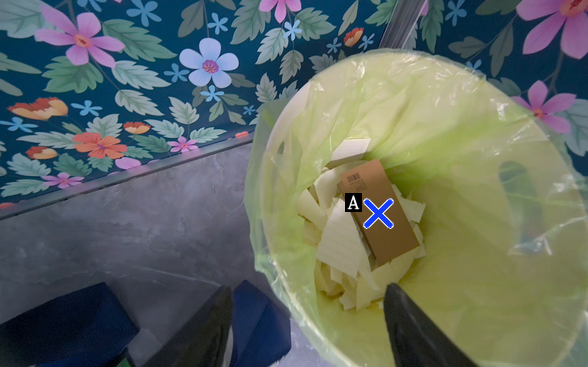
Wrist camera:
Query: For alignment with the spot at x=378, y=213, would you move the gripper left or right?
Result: right
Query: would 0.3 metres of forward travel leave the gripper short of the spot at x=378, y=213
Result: nope
